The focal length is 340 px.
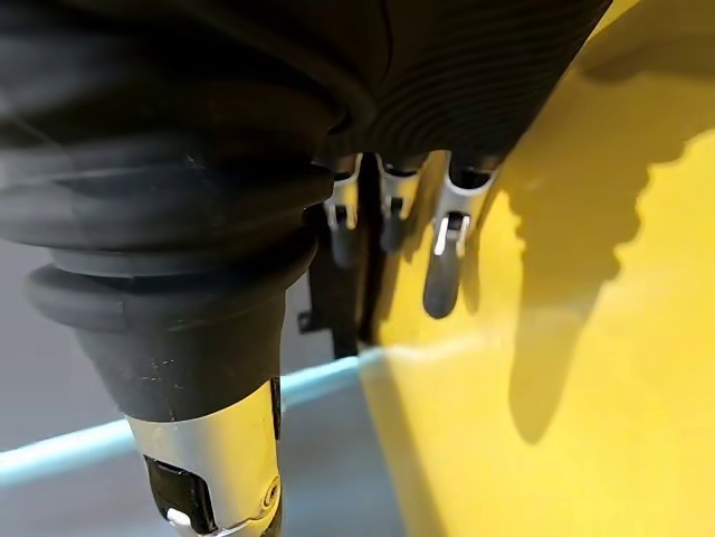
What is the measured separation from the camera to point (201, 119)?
1.62 inches

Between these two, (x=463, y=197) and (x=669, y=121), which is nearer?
(x=669, y=121)

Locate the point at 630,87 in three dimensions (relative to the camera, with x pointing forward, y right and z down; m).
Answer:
(0.086, 0.073, -0.050)

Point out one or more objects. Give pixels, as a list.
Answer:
- dark housing (335,298)

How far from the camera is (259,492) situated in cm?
8.0

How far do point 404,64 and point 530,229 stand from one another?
87 mm

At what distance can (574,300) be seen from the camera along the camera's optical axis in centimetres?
11.4

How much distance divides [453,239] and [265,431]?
10.4 centimetres

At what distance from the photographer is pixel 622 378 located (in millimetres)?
103

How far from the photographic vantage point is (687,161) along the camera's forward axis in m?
0.078

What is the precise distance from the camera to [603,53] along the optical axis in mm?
90

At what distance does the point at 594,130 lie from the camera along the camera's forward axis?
0.318ft

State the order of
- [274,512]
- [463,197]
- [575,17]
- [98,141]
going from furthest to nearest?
[463,197], [274,512], [575,17], [98,141]

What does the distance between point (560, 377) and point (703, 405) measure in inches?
1.74

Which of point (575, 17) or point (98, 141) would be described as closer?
point (98, 141)

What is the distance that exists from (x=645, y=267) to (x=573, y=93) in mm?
55

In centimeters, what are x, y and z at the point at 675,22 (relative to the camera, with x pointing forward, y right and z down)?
(7.4, 7.5, -6.0)

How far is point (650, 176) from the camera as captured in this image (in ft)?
0.282
